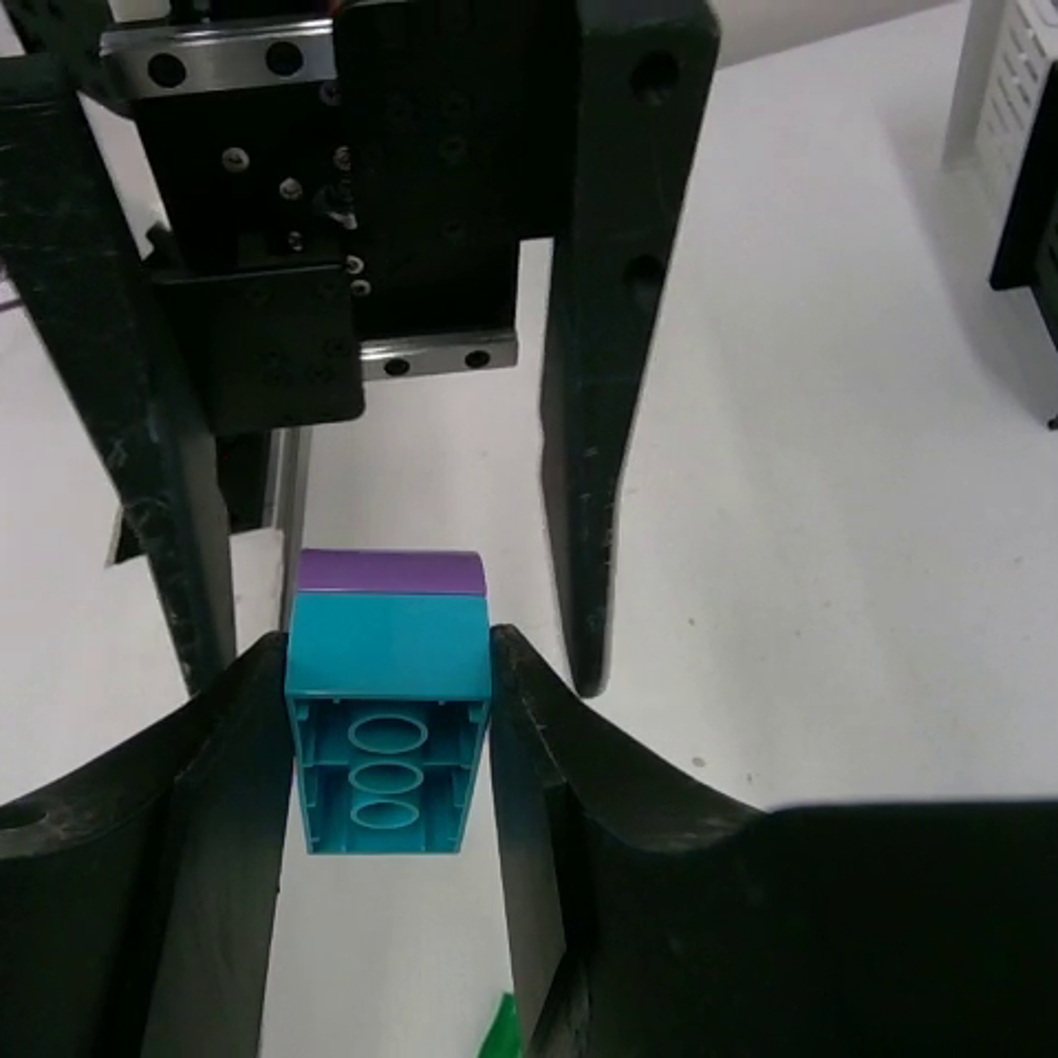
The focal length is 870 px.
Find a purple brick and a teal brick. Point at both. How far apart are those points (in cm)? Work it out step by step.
Purple brick: pixel (391, 574), depth ≈ 14.4 cm
Teal brick: pixel (384, 737), depth ≈ 14.5 cm
Offset across the image ≈ 2.7 cm
Depth offset = 14.5 − 14.4 = 0.1 cm
Distance = √(offset across the image² + depth offset²) = √(2.7² + 0.1²) = 2.7 cm
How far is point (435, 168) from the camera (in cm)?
16.1
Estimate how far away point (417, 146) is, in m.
0.157
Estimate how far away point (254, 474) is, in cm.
56.8
